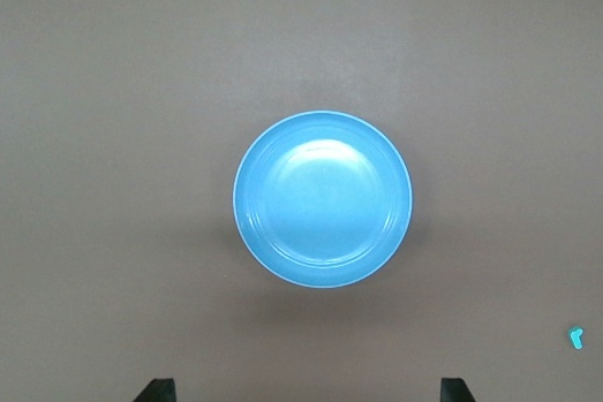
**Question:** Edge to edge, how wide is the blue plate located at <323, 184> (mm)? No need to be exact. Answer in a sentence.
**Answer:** That'd be about 196 mm.

